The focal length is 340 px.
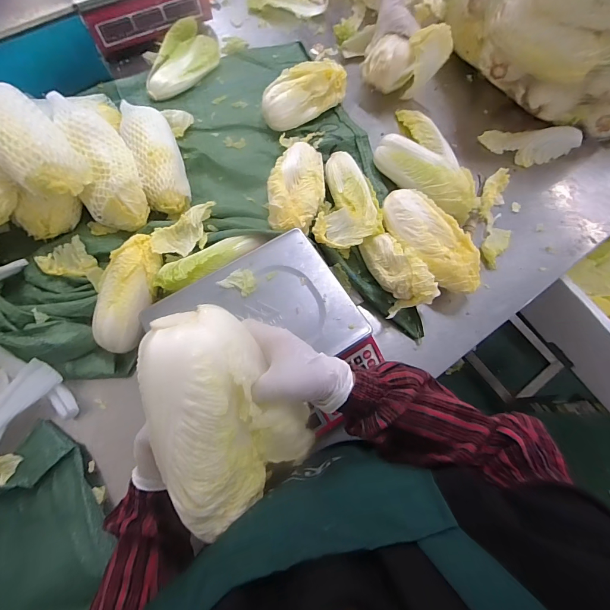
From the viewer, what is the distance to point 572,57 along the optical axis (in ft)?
2.078

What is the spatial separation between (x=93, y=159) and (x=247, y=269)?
34.5 cm

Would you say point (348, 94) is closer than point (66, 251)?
No

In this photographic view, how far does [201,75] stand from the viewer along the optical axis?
79.2 centimetres

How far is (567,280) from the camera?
753mm

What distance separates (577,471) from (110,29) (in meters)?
2.127

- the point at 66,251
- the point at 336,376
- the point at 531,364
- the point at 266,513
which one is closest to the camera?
the point at 266,513

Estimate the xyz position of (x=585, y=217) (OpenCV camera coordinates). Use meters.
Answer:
(0.621, -0.194, 0.741)

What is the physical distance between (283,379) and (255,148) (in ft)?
1.946

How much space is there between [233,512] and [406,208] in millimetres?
542

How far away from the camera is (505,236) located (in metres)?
0.701

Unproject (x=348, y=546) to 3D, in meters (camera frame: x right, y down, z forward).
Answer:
(0.030, 0.163, 0.227)

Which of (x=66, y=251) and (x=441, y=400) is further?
(x=66, y=251)

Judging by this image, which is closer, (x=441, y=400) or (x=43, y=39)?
(x=441, y=400)

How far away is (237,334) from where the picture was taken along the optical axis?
305 mm

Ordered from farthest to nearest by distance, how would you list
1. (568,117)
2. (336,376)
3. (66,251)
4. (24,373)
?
(568,117)
(66,251)
(24,373)
(336,376)

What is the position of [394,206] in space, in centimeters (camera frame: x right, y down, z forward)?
(16.7, -18.4, 62.6)

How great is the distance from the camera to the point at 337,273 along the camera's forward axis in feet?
2.062

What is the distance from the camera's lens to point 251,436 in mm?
309

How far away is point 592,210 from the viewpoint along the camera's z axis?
746 millimetres

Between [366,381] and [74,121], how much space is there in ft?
2.170

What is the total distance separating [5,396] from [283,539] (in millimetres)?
536

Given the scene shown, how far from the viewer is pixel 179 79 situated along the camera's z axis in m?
0.772
